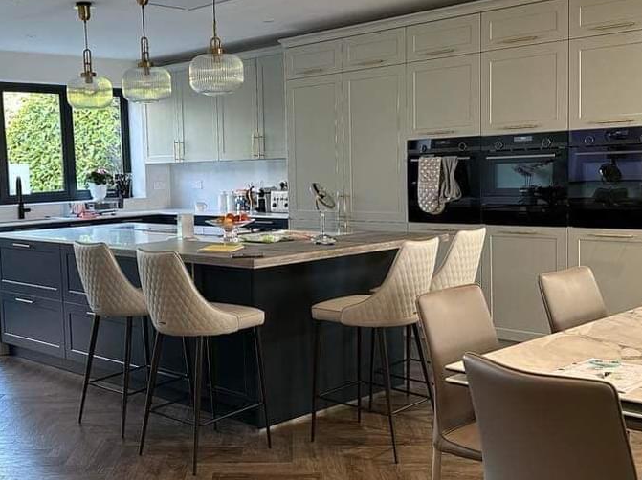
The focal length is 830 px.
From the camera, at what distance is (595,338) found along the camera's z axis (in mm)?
2633

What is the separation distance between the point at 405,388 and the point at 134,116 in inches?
213

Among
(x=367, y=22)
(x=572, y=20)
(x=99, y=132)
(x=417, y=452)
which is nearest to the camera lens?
(x=417, y=452)

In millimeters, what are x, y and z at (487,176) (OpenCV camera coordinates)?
(1161, -450, 6036)

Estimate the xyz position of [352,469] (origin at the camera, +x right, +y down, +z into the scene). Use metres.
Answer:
(0.13, 1.01, 3.71)

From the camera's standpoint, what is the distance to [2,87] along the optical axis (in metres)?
7.93

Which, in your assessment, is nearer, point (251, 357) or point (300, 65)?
point (251, 357)

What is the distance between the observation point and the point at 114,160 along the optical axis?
29.6 ft

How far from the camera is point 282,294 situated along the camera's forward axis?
13.9 feet

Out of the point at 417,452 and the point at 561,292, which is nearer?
the point at 561,292

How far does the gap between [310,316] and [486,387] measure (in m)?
2.56

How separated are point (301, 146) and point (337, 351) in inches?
115

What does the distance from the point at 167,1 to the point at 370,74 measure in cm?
173

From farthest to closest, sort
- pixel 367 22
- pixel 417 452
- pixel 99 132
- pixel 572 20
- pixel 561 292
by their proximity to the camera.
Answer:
pixel 99 132
pixel 367 22
pixel 572 20
pixel 417 452
pixel 561 292

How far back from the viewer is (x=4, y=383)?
5164 millimetres

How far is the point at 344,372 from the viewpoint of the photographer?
4658 millimetres

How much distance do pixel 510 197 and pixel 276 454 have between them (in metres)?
2.87

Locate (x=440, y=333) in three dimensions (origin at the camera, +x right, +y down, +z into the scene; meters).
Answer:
(0.37, 0.30, 2.69)

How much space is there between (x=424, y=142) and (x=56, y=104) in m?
4.14

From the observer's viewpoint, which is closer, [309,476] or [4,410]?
[309,476]

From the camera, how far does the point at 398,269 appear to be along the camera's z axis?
386 cm

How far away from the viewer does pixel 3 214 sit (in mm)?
7825

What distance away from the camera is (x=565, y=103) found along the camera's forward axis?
5617 millimetres
